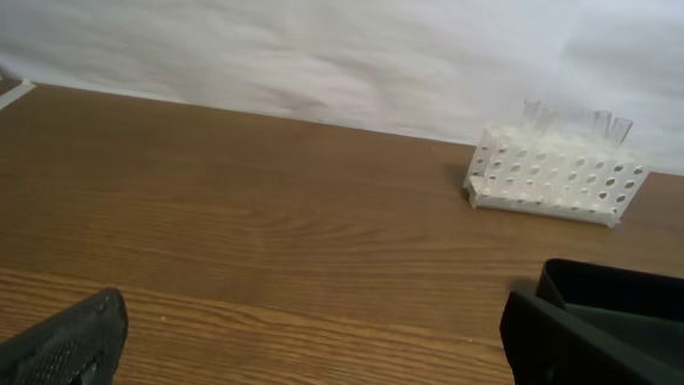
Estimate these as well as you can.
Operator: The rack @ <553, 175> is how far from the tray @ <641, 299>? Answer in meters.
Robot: About 0.151 meters, straight-line.
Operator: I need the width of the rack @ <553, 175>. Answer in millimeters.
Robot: Approximately 93 millimeters.
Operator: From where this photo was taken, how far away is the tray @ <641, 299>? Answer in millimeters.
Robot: I'd estimate 334 millimeters.
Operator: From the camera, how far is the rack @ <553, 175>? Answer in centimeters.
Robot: It's about 44.0 centimeters away.
